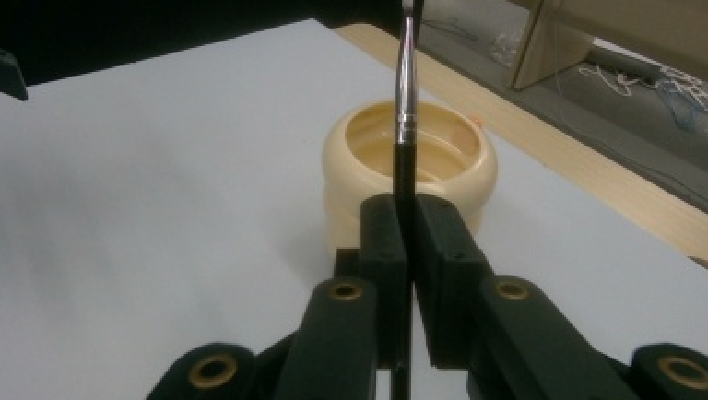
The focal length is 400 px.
Of the two, the holder at (447,203) and the point at (483,23), which is closest to the camera?

Looks like the holder at (447,203).

how far away is the point at (541,74) from the camera in this shot
A rough figure will do.

194 centimeters, roughly.

Please compare the brush at (404,98) and the point at (367,85) and say which is nearer to the camera.

That's the brush at (404,98).

What's the camera depth reading for the point at (460,207)? A rough figure will do.

Estimated at 21 centimeters.

How far into the scene is the point at (240,67), counting from the camera? A rough figure will do.

Approximately 48 centimeters.

The point at (124,211) vs the point at (56,358), which is nearer the lens?

It's the point at (56,358).

